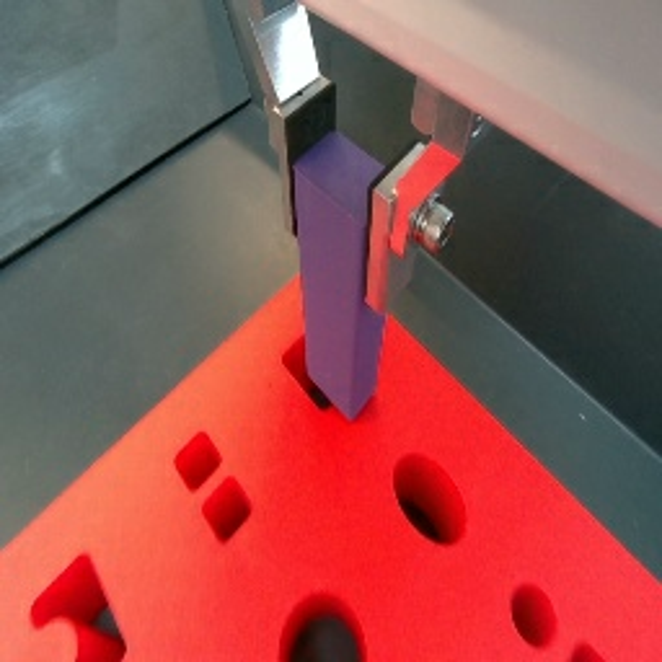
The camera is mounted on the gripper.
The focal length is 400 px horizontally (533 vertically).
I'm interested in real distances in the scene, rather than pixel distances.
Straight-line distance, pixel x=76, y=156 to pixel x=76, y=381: 16 cm.
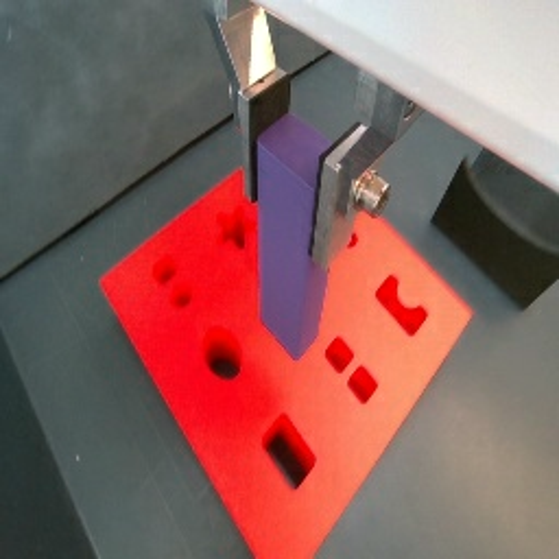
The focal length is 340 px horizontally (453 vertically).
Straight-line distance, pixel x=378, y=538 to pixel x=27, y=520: 25 cm.
